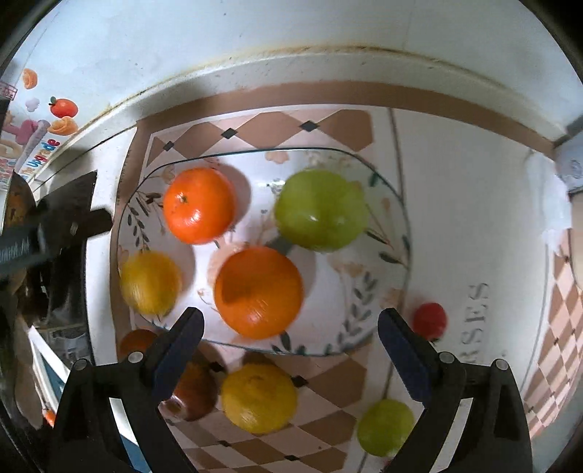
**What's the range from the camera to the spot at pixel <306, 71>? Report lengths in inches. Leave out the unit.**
7.0

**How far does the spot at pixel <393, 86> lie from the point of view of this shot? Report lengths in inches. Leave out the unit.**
7.0

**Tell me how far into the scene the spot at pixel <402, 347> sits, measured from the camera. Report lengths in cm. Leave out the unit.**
7.9

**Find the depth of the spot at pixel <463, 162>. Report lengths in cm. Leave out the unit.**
16.4

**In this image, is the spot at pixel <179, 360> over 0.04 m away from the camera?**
Yep.

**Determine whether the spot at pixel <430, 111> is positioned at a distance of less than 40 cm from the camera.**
Yep.

